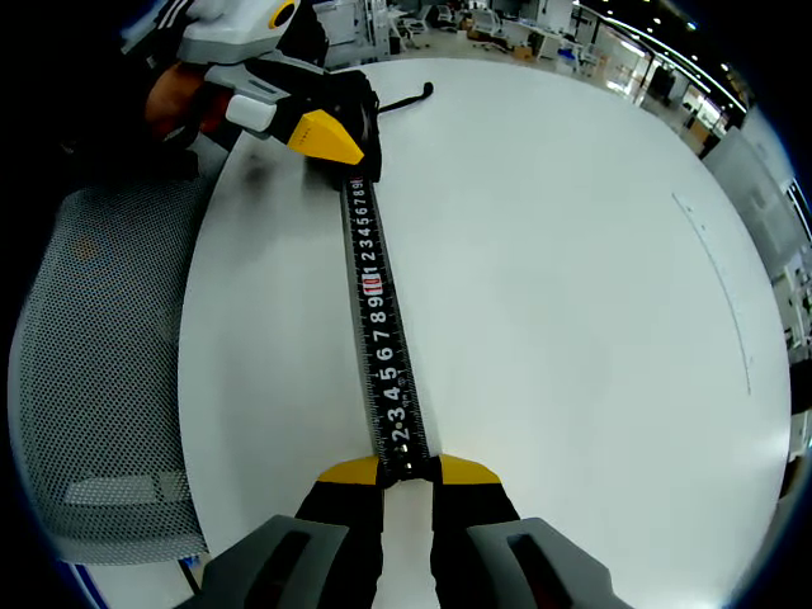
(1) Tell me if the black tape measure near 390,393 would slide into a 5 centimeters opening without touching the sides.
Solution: yes
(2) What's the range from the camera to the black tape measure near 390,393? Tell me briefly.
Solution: 11.6 centimeters or so.
